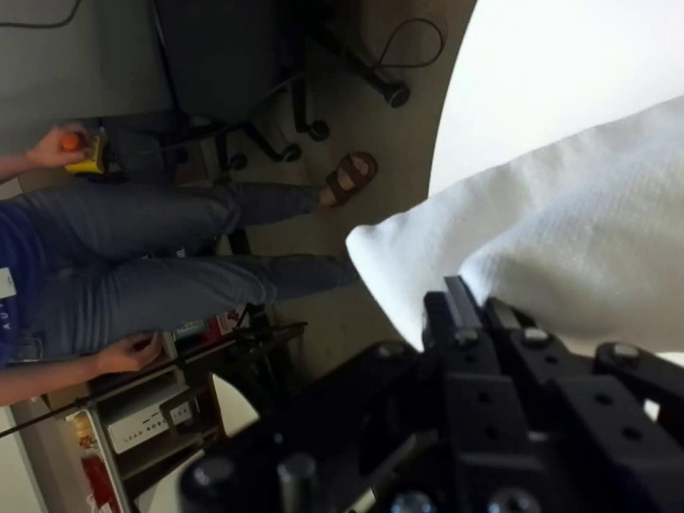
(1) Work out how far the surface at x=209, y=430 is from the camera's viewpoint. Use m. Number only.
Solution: 2.33
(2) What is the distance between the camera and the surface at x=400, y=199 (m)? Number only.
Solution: 1.65
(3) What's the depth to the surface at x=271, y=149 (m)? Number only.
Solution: 2.04
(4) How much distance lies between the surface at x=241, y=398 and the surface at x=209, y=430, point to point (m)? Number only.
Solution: 0.42
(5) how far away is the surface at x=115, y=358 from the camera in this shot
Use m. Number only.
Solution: 1.22
